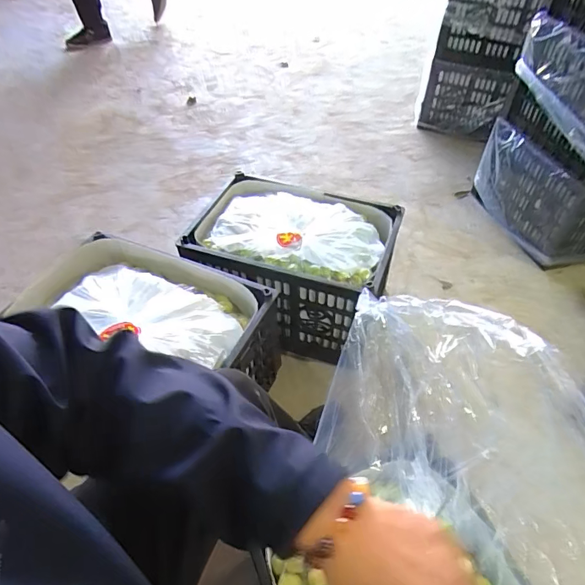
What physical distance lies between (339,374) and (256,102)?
217.0 cm

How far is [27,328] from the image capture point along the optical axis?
34.8 centimetres

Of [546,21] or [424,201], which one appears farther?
[424,201]

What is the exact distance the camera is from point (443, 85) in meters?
1.895

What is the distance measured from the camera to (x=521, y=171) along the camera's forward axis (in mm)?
1423

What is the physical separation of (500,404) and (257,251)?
28.96 inches

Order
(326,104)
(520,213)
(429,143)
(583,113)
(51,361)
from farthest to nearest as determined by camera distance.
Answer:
(326,104)
(429,143)
(520,213)
(583,113)
(51,361)

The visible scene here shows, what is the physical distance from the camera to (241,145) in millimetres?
2013

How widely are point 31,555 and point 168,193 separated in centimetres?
164.7

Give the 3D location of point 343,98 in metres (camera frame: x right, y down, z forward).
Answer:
(0.260, -0.940, 2.257)

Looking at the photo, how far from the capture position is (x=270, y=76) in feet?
8.134

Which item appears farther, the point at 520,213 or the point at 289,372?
the point at 520,213

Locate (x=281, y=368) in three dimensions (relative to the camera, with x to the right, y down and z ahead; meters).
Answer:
(-0.029, 0.216, 1.158)

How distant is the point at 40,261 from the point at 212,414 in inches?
53.55

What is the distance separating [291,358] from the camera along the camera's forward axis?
1.148 metres

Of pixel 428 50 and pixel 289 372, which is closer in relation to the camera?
pixel 289 372

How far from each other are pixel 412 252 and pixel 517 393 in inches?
44.38

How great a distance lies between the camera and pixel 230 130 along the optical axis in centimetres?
211.0

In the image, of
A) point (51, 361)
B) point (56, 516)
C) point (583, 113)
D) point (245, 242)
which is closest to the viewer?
point (56, 516)

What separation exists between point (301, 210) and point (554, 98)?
0.820 metres

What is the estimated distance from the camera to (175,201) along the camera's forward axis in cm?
170.6

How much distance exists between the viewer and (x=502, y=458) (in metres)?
0.426

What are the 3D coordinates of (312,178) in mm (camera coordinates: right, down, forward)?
(85, -453, 1819)
